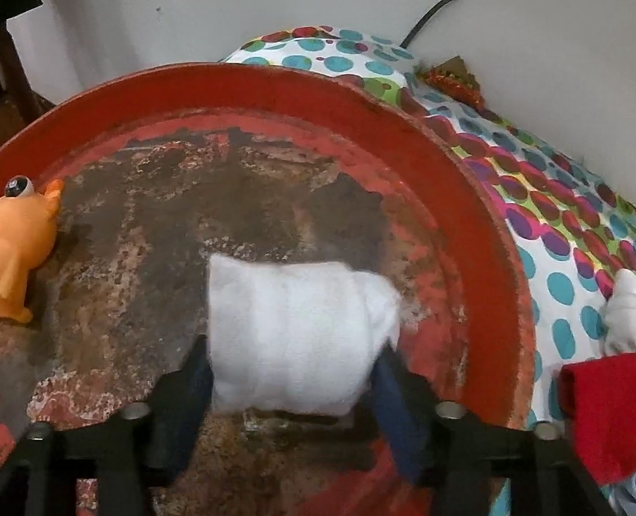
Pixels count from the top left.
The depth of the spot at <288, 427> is 0.127 m.
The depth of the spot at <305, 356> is 0.104 m.
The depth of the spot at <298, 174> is 0.209 m.
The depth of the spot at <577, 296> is 0.181 m.
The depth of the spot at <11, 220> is 0.116 m.
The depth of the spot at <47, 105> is 1.111 m.
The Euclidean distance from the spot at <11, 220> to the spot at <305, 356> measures 0.151 m.
